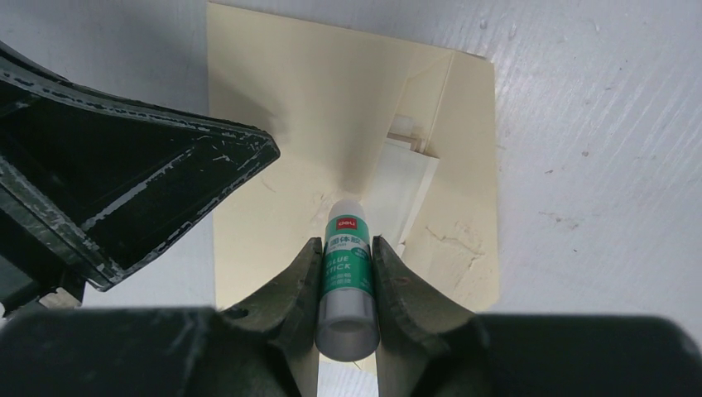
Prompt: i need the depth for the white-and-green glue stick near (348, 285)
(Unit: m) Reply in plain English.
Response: The depth of the white-and-green glue stick near (348, 285) is 0.113 meters.

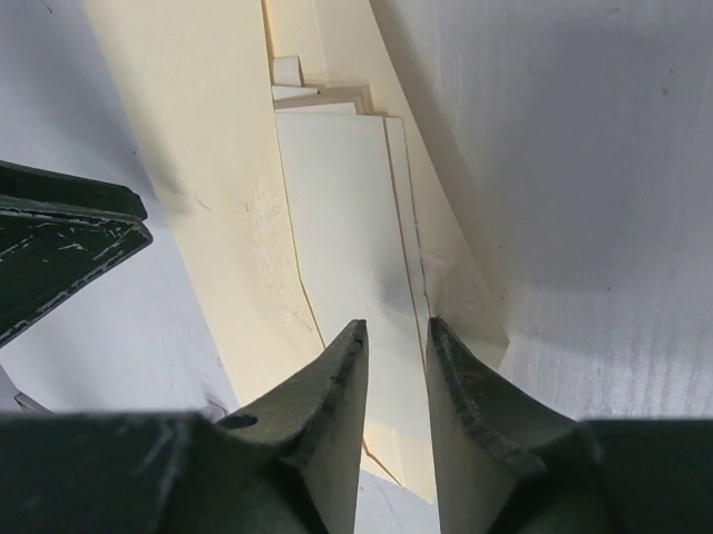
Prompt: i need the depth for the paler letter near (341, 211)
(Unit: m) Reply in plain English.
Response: The depth of the paler letter near (341, 211) is 0.160 meters.

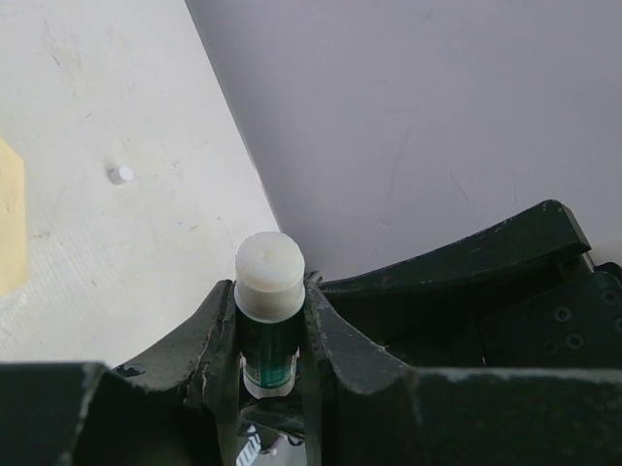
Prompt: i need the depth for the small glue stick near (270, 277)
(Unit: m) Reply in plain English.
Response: The depth of the small glue stick near (270, 277) is 0.108 meters.

